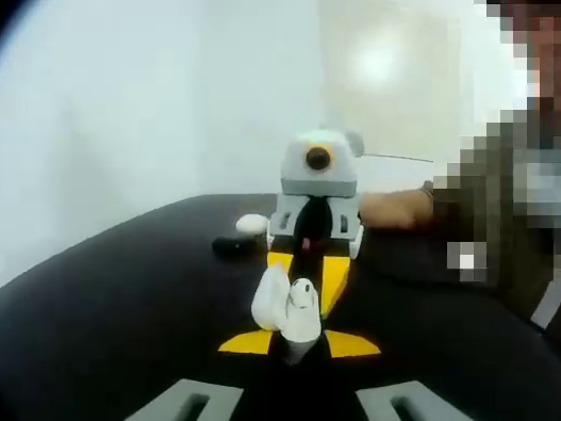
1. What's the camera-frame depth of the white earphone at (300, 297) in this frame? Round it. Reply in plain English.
I'd estimate 0.12 metres.
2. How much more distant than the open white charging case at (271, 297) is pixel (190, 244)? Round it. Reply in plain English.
About 0.21 metres.
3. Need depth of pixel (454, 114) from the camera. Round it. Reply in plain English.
Looks like 0.60 metres.
